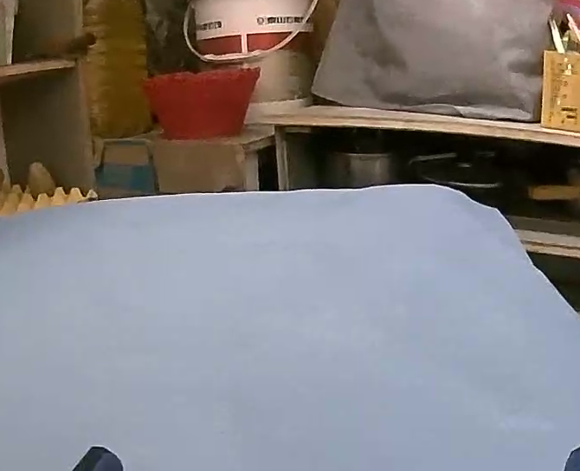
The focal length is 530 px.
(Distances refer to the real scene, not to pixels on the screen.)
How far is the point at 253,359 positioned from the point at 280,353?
0.016m

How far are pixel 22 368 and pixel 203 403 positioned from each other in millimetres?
131

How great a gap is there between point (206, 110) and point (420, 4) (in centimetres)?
43.0

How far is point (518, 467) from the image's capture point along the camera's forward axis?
0.189 meters

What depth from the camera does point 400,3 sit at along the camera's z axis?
2.954 feet

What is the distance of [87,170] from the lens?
0.988 m

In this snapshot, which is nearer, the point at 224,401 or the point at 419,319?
the point at 224,401

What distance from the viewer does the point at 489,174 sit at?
36.55 inches

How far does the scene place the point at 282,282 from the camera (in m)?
0.394

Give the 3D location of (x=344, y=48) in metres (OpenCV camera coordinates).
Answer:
(0.107, -0.396, 1.078)

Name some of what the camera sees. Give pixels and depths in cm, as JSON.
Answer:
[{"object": "blue table", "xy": [209, 341], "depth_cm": 31.6}]

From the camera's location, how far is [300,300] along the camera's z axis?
0.362 meters

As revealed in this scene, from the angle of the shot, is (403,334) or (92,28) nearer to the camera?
(403,334)

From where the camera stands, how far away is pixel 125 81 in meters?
1.115

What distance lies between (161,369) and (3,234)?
41.4 cm

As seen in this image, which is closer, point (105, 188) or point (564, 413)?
point (564, 413)

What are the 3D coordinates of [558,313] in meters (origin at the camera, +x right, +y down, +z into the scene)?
(0.173, 0.047, 0.311)

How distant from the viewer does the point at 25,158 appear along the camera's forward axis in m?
1.050
